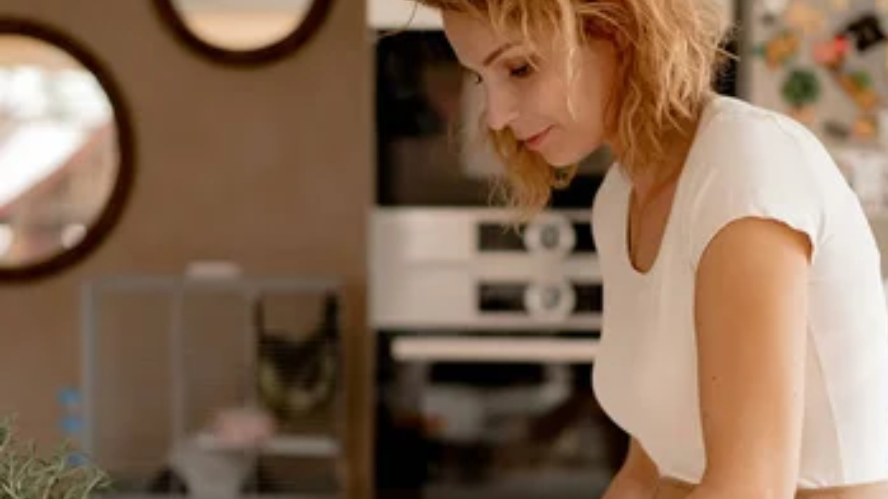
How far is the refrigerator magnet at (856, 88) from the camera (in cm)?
327.3
